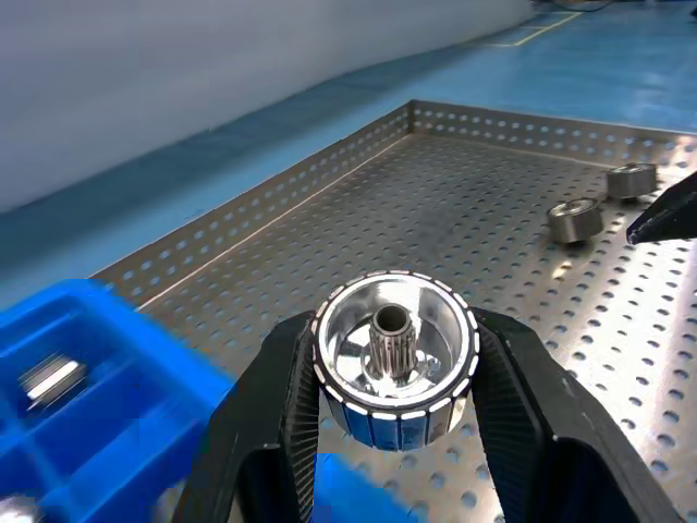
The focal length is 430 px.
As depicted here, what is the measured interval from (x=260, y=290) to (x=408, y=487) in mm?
173

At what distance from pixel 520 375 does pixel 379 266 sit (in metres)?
0.249

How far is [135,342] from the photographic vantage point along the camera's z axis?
20.4 cm

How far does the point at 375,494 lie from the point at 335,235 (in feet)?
0.811

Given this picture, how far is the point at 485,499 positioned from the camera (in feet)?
0.590

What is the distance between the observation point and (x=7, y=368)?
0.220 meters

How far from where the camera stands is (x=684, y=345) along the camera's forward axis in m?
0.234

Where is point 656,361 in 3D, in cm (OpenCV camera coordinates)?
(16.6, 5.1, 22.9)

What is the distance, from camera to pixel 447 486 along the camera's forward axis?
185 millimetres

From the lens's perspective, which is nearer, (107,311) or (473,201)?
(107,311)

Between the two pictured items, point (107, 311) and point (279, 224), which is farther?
point (279, 224)

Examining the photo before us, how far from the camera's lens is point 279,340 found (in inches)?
3.28

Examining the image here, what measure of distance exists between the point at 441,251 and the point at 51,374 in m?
0.259

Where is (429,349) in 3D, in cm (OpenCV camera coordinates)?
(1.7, 1.8, 9.3)

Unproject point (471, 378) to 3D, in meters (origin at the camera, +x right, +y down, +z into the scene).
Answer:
(0.023, 0.021, 0.081)

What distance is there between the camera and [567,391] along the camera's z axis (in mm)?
65

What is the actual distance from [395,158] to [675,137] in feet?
0.844

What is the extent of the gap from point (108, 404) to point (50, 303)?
7.3cm

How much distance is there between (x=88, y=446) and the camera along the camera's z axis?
0.682ft

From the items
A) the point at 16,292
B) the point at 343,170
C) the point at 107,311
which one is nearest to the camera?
the point at 107,311

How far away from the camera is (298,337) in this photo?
8.4cm

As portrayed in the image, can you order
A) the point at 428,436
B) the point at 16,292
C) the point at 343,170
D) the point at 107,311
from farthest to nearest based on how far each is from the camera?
the point at 343,170
the point at 16,292
the point at 107,311
the point at 428,436

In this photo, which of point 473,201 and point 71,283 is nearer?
point 71,283
